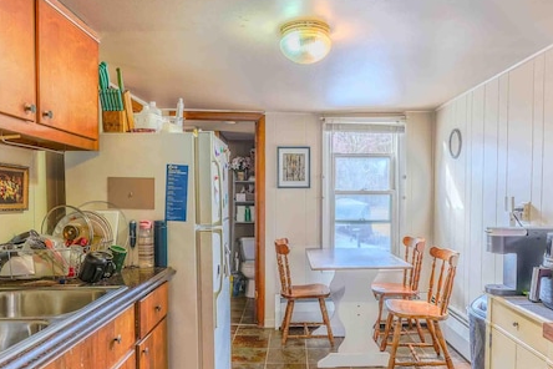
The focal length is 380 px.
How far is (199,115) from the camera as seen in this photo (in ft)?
12.3

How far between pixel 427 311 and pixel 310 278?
1.35 metres

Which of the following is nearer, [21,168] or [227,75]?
[21,168]

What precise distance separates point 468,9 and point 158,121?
1674 millimetres

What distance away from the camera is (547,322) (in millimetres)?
1445

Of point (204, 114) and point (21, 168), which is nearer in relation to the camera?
point (21, 168)

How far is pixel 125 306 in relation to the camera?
4.93 ft

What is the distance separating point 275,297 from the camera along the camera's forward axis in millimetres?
3783

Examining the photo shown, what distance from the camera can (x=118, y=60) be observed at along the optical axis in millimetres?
2429

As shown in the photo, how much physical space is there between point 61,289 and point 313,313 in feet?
8.70

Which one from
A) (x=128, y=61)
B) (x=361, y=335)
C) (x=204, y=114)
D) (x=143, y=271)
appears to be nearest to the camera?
(x=143, y=271)

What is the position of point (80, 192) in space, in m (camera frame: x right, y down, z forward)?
(-1.04, 0.05, 2.08)

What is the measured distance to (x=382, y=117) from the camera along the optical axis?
3809mm

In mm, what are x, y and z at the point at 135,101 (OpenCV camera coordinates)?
(-1068, -622, 3005)

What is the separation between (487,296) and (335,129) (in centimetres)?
228

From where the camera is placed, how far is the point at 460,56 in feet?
7.47

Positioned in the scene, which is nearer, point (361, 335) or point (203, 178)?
point (203, 178)

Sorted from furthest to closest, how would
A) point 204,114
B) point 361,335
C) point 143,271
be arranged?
point 204,114 > point 361,335 > point 143,271

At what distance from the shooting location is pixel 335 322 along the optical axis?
3.58 m

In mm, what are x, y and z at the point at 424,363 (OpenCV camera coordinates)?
(1083, 1310, 2663)

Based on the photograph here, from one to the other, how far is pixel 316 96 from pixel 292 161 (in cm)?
83

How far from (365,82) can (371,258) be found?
139 cm

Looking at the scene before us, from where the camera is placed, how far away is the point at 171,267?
2.05m
